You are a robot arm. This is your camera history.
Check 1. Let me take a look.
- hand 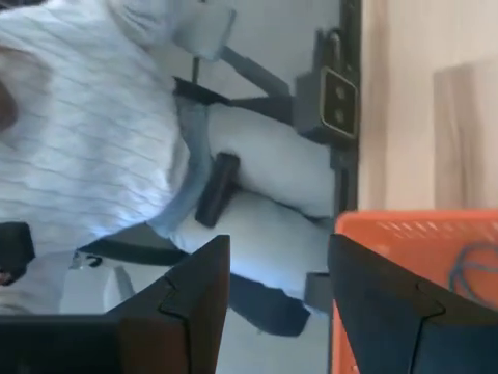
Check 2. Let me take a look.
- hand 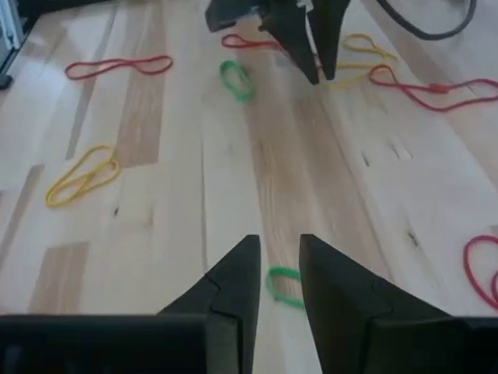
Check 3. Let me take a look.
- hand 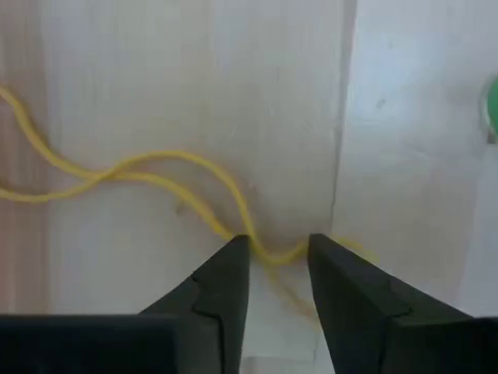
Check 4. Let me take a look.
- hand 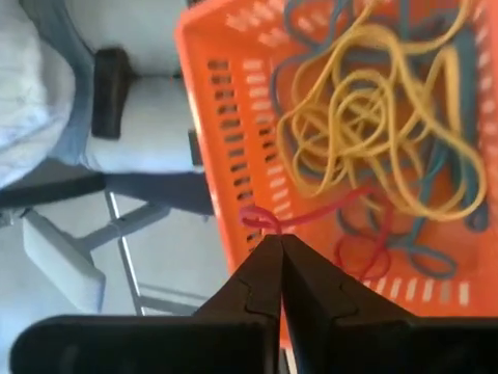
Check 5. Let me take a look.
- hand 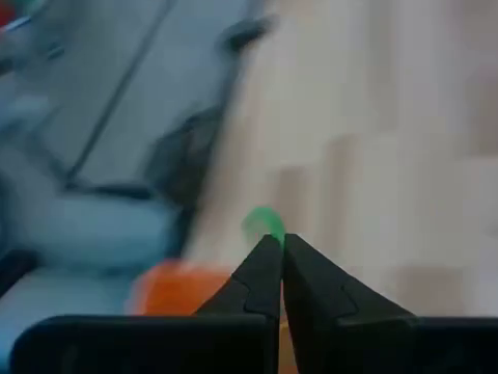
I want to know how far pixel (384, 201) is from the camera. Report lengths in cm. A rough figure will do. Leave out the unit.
22
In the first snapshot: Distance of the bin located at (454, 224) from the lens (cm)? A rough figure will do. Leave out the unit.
17
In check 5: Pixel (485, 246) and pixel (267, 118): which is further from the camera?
pixel (267, 118)
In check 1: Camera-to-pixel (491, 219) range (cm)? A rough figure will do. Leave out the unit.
15
